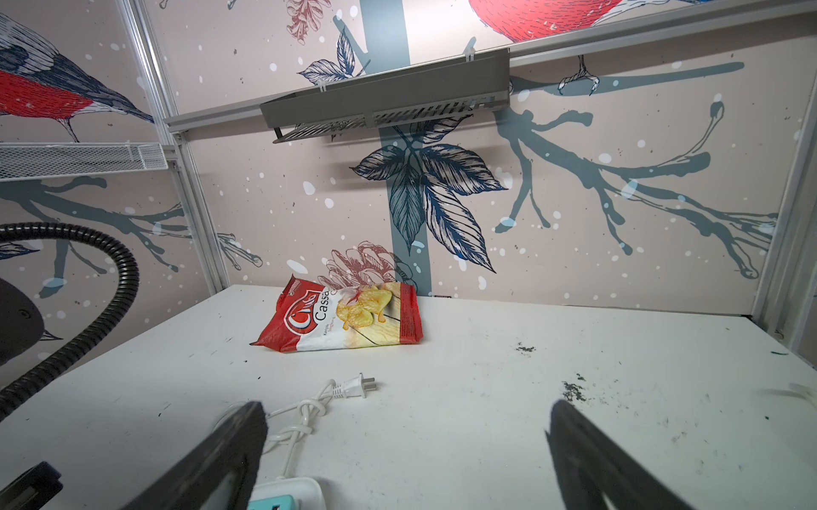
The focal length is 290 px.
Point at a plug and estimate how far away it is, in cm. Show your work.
Location: (355, 386)
Edges: (337, 397), (374, 380)
Span in the image = √((374 − 337)² + (397 − 380)²) = 41 px
Physical span ≈ 5.4 cm
Depth = focal length × physical span / span in the image = 290 × 5.4 / 41 = 38.2 cm
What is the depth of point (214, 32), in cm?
64.1
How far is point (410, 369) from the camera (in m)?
0.43
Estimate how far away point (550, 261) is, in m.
0.57
